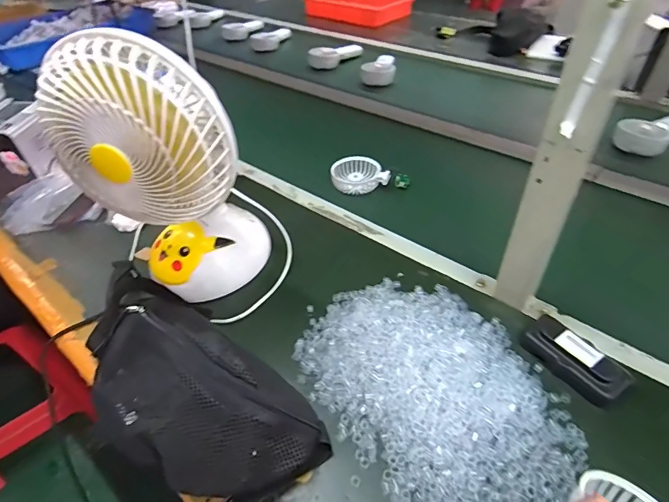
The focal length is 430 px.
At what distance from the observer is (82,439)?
1.124 meters

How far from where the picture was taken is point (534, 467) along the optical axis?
41.0 cm

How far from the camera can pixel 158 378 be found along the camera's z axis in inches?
16.89

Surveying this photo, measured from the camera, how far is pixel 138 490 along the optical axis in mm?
1120

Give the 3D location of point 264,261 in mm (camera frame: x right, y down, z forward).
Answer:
(-103, 14, 624)

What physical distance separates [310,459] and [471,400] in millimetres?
171

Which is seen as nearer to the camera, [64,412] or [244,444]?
[244,444]

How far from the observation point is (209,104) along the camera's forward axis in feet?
1.331

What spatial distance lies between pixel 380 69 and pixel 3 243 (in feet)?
3.077

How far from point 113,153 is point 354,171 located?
0.481 m

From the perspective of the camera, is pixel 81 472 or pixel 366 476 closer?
pixel 366 476

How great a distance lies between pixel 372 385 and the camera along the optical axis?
0.469 meters

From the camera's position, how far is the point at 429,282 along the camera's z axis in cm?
57.7

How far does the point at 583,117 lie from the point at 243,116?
96.8cm

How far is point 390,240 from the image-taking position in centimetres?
67.0

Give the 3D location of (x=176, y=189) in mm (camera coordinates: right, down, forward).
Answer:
(-163, -64, 432)

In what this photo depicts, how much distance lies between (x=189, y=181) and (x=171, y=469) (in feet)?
0.906

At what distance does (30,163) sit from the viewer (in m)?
0.702

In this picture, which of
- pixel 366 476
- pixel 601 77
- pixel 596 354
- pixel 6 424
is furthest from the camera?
pixel 6 424

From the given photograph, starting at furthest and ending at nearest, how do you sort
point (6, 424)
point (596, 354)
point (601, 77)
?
point (6, 424) → point (596, 354) → point (601, 77)

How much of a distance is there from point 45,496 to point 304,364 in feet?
3.160

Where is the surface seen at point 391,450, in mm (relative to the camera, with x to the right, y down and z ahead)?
(55, 195, 426)
